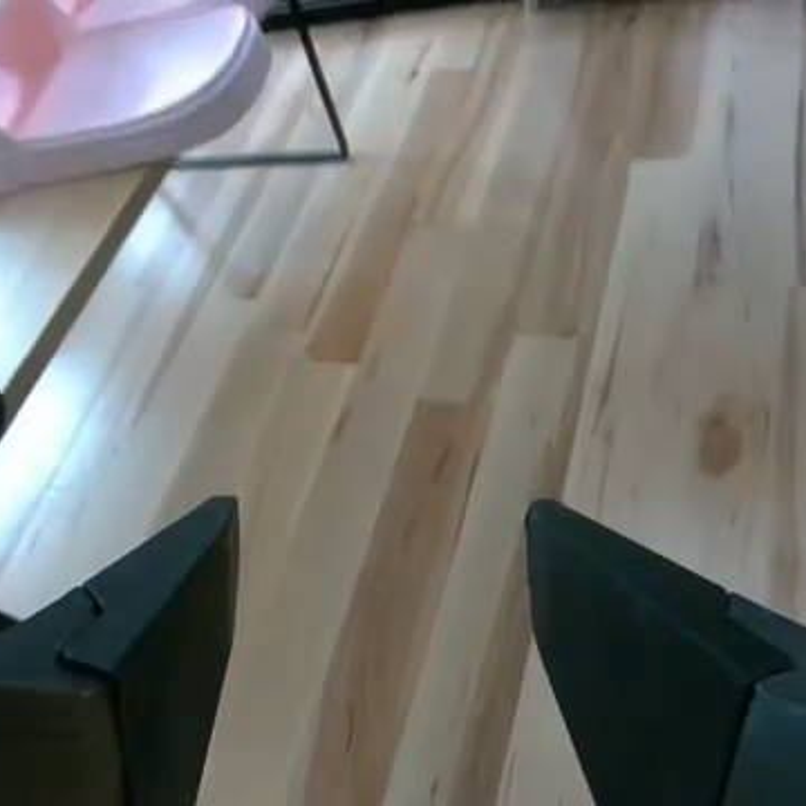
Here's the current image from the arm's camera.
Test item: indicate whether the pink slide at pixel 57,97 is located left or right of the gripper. Confirmed: left.
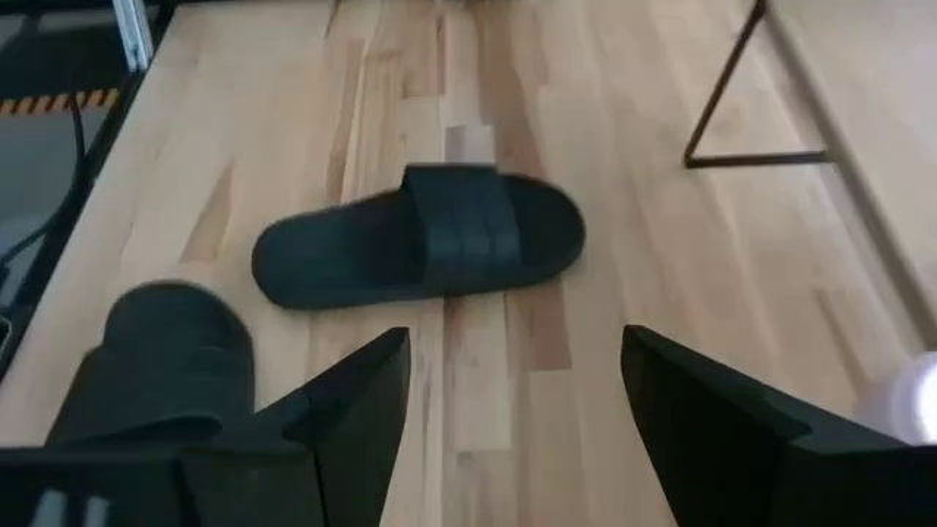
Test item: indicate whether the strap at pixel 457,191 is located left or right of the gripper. Confirmed: left.
